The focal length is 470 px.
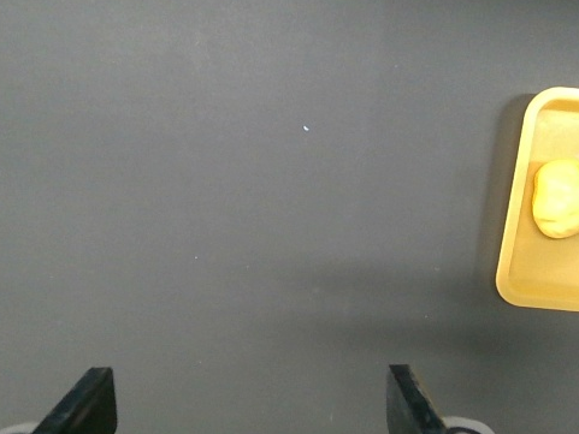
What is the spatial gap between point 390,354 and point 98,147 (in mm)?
465

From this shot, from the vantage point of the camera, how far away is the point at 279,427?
0.645 m

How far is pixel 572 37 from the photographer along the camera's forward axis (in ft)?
1.807

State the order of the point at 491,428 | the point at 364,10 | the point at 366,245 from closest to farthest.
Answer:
the point at 364,10 → the point at 366,245 → the point at 491,428

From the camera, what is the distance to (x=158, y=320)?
24.39 inches

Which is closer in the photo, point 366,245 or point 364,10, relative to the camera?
point 364,10

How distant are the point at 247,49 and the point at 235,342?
0.375 m

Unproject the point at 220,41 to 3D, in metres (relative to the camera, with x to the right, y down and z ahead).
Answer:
(-0.082, -0.210, 0.555)

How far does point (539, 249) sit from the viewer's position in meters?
0.592

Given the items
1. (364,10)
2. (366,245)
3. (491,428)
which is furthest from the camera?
(491,428)

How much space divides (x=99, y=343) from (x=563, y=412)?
2.104 ft

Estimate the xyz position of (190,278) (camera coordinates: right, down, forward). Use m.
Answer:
(-0.130, 0.080, 0.608)

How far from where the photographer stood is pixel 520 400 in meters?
0.634

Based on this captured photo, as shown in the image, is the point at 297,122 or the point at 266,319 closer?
the point at 297,122

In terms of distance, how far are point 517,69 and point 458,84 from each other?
7.1 centimetres

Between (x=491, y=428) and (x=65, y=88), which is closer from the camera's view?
(x=65, y=88)

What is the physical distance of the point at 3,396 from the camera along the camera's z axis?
0.642m

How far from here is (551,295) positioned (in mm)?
589

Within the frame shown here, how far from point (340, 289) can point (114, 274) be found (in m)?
0.296

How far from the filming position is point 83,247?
1.977 ft

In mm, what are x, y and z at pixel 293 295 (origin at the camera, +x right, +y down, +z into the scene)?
(4, 102, 611)

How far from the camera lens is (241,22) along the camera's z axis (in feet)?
1.808

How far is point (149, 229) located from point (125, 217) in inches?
1.35
